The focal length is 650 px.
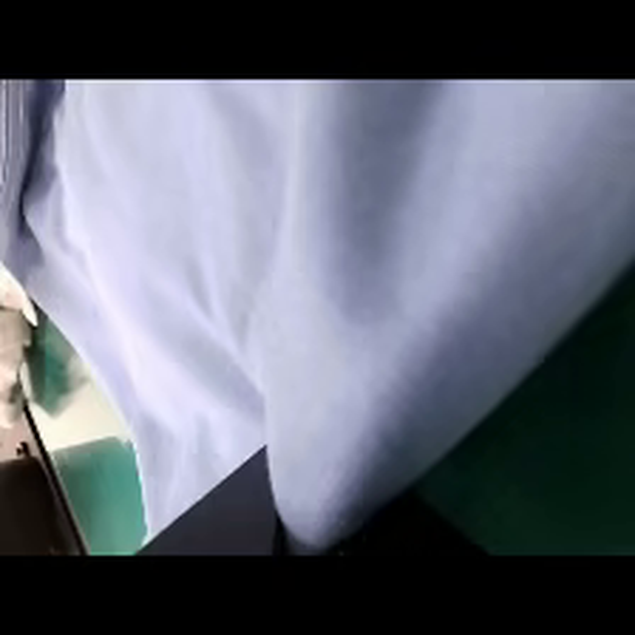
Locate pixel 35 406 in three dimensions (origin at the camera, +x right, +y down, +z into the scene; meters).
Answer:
(-0.197, 0.044, 0.533)

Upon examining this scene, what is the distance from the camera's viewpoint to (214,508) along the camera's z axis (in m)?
0.12

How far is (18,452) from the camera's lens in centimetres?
55.3

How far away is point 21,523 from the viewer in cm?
51.6

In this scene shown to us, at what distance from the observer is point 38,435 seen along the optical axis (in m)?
0.54

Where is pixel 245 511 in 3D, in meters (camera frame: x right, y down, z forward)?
(-0.006, 0.029, 0.118)

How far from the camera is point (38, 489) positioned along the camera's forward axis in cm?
52.5

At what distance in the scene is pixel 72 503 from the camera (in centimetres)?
50.5

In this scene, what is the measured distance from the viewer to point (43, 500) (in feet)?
1.73

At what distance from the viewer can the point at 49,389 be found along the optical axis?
49.3cm

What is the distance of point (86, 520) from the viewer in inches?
19.09

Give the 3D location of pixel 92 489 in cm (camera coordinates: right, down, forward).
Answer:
(-13.0, 9.6, 45.9)
